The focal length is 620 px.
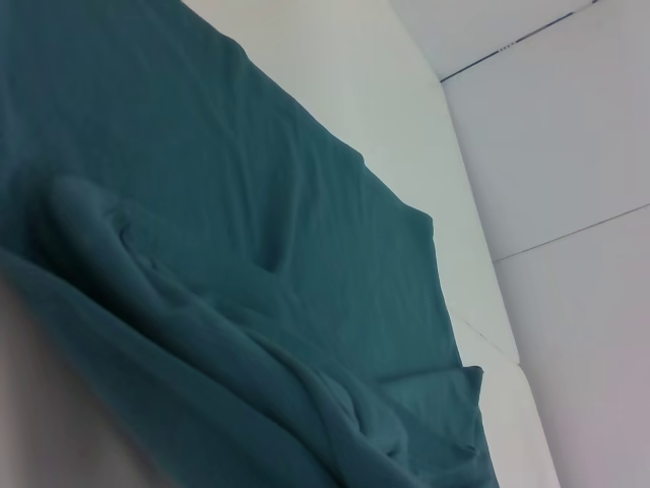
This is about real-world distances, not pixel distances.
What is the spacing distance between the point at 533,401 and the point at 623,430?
0.12m

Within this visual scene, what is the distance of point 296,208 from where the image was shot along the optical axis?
1.407 feet

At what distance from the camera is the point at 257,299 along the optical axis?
340 millimetres

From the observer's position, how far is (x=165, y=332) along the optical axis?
0.25 m

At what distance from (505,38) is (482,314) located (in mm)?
554

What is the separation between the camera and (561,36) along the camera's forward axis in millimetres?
1074

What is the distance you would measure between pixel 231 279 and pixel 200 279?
27 millimetres

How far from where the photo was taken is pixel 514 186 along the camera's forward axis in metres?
1.03

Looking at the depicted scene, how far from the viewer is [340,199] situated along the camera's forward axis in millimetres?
514

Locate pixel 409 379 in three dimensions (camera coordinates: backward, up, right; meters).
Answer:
(-0.488, -0.104, 0.071)

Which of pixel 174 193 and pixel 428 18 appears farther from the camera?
pixel 428 18

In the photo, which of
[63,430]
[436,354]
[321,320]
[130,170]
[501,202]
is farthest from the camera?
[501,202]

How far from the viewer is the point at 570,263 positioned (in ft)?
3.09

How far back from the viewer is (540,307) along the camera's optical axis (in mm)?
944

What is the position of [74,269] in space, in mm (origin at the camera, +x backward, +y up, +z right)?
(-242, -8, -95)

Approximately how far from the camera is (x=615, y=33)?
1.02 m

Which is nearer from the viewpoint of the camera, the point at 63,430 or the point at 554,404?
the point at 63,430

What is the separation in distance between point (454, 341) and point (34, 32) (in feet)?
1.55

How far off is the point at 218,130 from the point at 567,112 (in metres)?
0.81

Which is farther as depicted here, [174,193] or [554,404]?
[554,404]

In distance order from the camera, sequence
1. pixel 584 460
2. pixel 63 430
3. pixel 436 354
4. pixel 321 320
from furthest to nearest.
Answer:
pixel 584 460 > pixel 436 354 > pixel 321 320 > pixel 63 430

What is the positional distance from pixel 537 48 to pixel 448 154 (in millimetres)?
275

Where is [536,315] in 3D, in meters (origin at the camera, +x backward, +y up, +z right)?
(-0.943, -0.102, 0.330)
